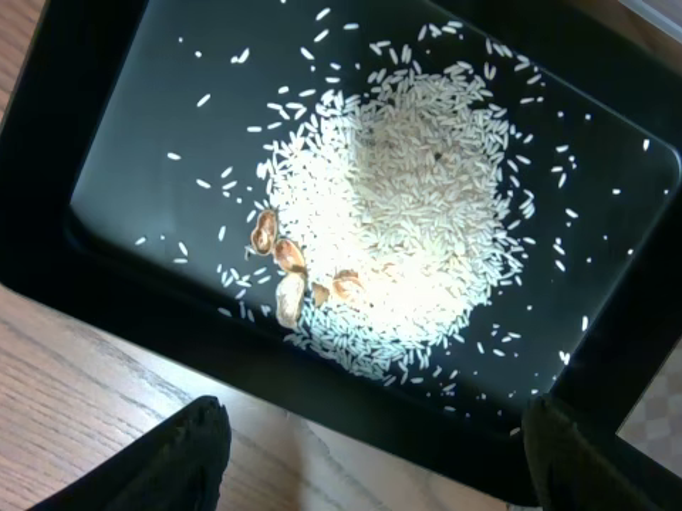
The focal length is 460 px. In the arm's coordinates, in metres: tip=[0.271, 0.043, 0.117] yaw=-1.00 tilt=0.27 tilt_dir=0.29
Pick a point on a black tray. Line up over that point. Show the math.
Black tray: pixel (58, 227)
Spot straight below the gripper: (350, 278)
Offset right in the picture ~ -0.129 m
Offset up in the picture ~ 0.023 m
Picture right, in the arm's axes = (cos(yaw), sin(yaw)) = (cos(-1.00), sin(-1.00)) = (0.540, -0.841)
Picture up, in the arm's axes = (-sin(yaw), cos(yaw)) = (0.841, 0.540)
Move = offset right * picture right + offset up * picture up = -0.129 * (0.540, -0.841) + 0.023 * (0.841, 0.540) = (-0.050, 0.121) m
Target = tip + move = (0.271, 0.043) + (-0.050, 0.121) = (0.221, 0.164) m
Distance to move = sqrt((-0.050)**2 + 0.121**2) = 0.131 m
Lined up to begin with (within 0.02 m)? 0.131 >= 0.02, so no
